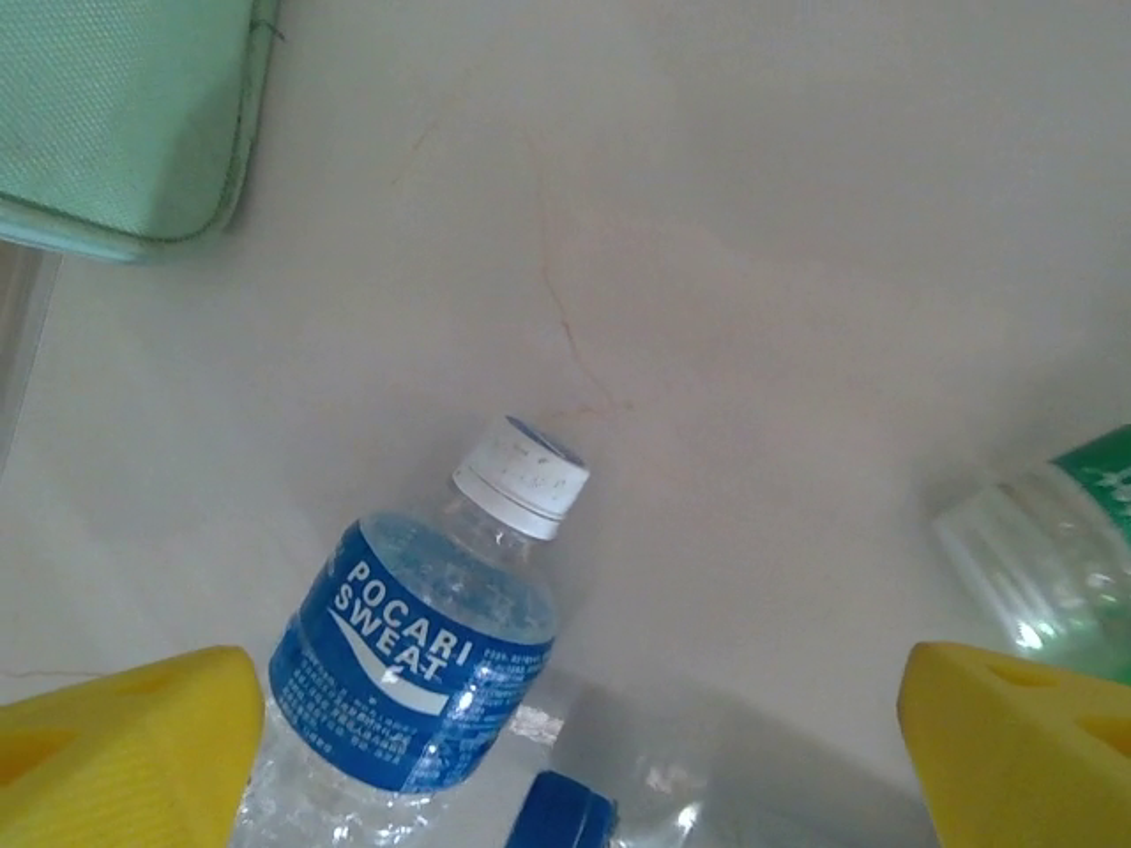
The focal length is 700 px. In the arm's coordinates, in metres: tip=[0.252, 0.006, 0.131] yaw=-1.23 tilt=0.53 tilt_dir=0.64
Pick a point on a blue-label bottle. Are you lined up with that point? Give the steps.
Blue-label bottle: pixel (425, 656)
Going straight down, the gripper lands at: (645, 560)
Error right in the image ≈ -0.045 m
Error up in the image ≈ -0.014 m
Image right, in the arm's axes = (cos(yaw), sin(yaw)) = (cos(-1.23), sin(-1.23)) = (0.334, -0.942)
Image up, in the arm's axes = (-sin(yaw), cos(yaw)) = (0.942, 0.334)
Move = error right * image right + error up * image up = -0.045 * (0.334, -0.942) + (-0.014) * (0.942, 0.334) = (-0.028, 0.038) m
New position = tip + move = (0.252, 0.006) + (-0.028, 0.038) = (0.224, 0.044) m
Distance to move = sqrt((-0.028)^2 + 0.038^2) = 0.047 m
Lined up (within 0.02 m)? 0.047 >= 0.02, so no
